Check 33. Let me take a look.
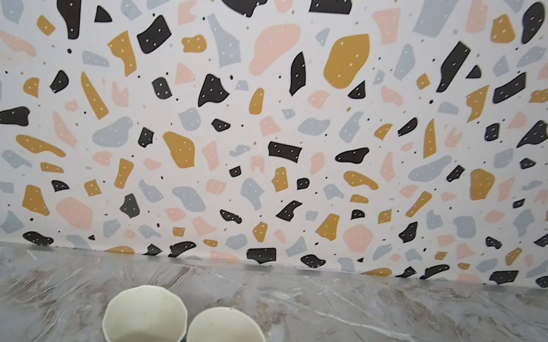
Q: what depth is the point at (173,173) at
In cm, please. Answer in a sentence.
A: Relative to the camera, the point at (173,173) sits at a depth of 48.5 cm.
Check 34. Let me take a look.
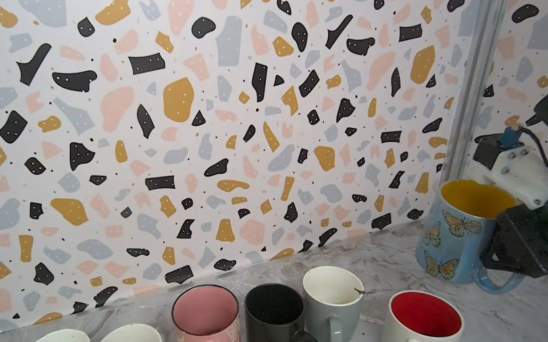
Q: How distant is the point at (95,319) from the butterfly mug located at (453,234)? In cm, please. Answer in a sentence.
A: The vector from the butterfly mug located at (453,234) to the point at (95,319) has a length of 57.2 cm.
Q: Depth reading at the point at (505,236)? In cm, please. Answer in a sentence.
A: The estimated depth of the point at (505,236) from the camera is 37.2 cm.
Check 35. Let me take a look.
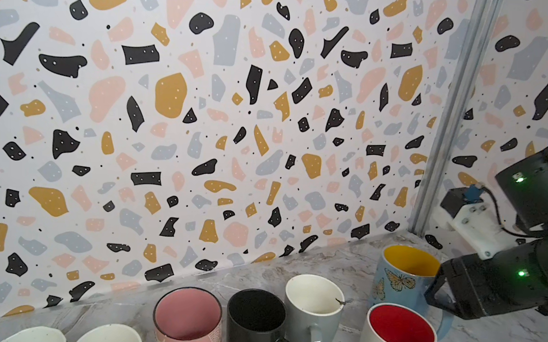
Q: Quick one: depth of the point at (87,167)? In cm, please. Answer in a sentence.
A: The point at (87,167) appears at a camera distance of 47.7 cm.
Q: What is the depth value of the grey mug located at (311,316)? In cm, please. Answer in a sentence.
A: Relative to the camera, the grey mug located at (311,316) sits at a depth of 41.8 cm.
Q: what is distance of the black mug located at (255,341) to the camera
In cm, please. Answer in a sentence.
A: From the viewpoint of this photo, the black mug located at (255,341) is 38.7 cm away.
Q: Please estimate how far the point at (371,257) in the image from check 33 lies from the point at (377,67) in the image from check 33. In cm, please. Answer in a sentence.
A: A straight line from the point at (371,257) in the image from check 33 to the point at (377,67) in the image from check 33 would be 33.0 cm long.
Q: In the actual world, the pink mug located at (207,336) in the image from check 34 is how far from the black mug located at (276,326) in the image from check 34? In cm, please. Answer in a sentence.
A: In the real scene, the pink mug located at (207,336) in the image from check 34 and the black mug located at (276,326) in the image from check 34 are separated by 9.3 cm, point to point.
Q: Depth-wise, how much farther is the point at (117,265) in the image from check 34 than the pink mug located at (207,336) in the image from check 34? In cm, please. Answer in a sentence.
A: The extra depth of the point at (117,265) in the image from check 34 over the pink mug located at (207,336) in the image from check 34 is 21.0 cm.
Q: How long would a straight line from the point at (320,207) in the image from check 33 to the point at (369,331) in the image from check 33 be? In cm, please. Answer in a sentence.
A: Going straight from the point at (320,207) in the image from check 33 to the point at (369,331) in the image from check 33 covers 19.8 cm.
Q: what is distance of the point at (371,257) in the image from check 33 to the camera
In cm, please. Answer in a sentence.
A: The point at (371,257) in the image from check 33 lies at roughly 64.1 cm from the camera.
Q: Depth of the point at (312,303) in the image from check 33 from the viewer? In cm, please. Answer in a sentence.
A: The distance between the lens and the point at (312,303) in the image from check 33 is 51.9 cm.
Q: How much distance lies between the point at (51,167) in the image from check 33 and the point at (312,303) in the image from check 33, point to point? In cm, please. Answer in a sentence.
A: The estimated distance from the point at (312,303) in the image from check 33 to the point at (51,167) in the image from check 33 is 45.9 cm.
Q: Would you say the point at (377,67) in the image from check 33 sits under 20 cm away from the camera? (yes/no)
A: No.
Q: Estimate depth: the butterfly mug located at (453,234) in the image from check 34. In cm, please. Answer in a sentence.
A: The camera is separated from the butterfly mug located at (453,234) in the image from check 34 by 44.8 cm.
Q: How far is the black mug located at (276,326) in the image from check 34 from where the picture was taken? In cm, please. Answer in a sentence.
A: Looking through the camera, the black mug located at (276,326) in the image from check 34 is about 39.0 cm away.
